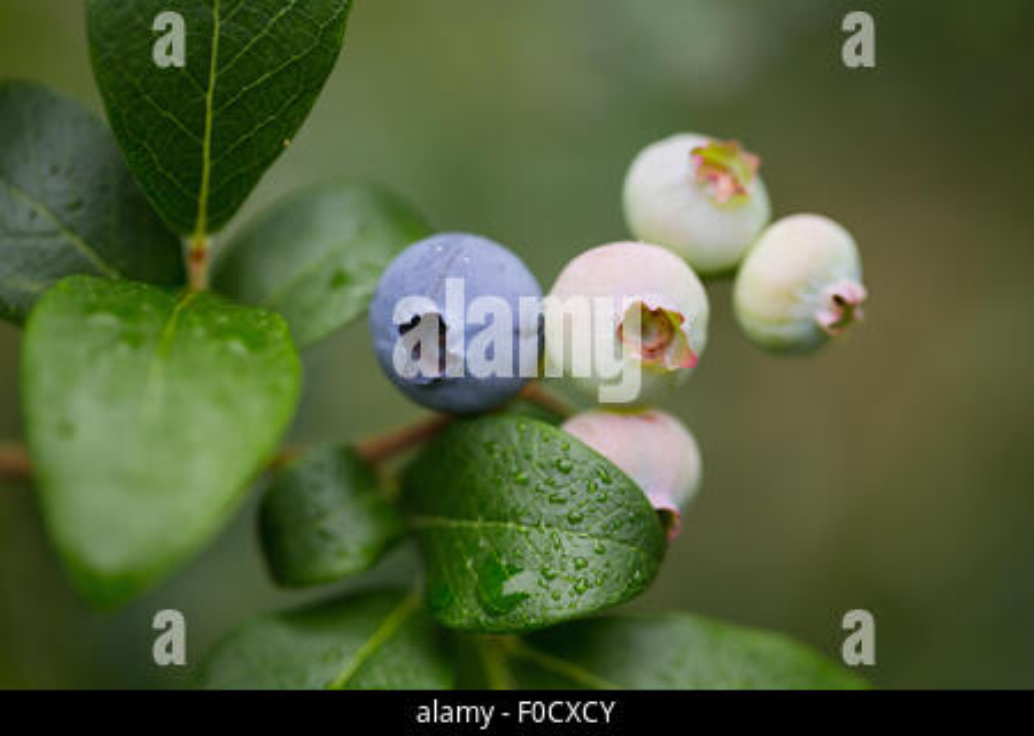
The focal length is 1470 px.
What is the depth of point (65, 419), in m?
0.094
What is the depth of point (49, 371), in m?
0.097
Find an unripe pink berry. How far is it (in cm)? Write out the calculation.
Location: (626, 320)
Opposite edges: (545, 346), (706, 295)
Size in the image = √((706 − 545)² + (346 − 295)²) = 169 px
Real size ≈ 1.3 cm
Distance = focal length × real size / size in the image = 1470 × 1.3 / 169 = 11.3 cm
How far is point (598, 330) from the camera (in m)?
0.112
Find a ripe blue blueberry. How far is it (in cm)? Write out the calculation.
Location: (458, 323)
Opposite edges: (437, 235), (476, 412)
Size in the image = √((476 − 437)² + (412 − 235)²) = 181 px
Real size ≈ 1.4 cm
Distance = focal length × real size / size in the image = 1470 × 1.4 / 181 = 11.4 cm
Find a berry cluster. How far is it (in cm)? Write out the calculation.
Location: (623, 309)
Opposite edges: (384, 369), (853, 249)
Size in the image = √((853 − 384)² + (369 − 249)²) = 484 px
Real size ≈ 3.8 cm
Distance = focal length × real size / size in the image = 1470 × 3.8 / 484 = 11.5 cm
